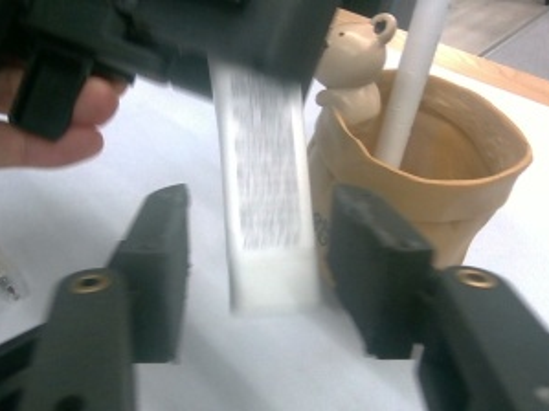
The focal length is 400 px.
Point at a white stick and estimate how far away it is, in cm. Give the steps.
Pixel: (430, 28)
Edges: (395, 76), (425, 85)
Span in the image = √((425 - 395)² + (85 - 76)²) = 31 px
True span ≈ 1.2 cm
Depth = focal length × true span / span in the image = 400 × 1.2 / 31 = 15.5 cm
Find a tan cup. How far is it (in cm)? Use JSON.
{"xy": [467, 156], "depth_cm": 16.7}
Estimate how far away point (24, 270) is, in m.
0.189
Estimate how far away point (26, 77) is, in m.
0.129
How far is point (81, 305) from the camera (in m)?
0.066
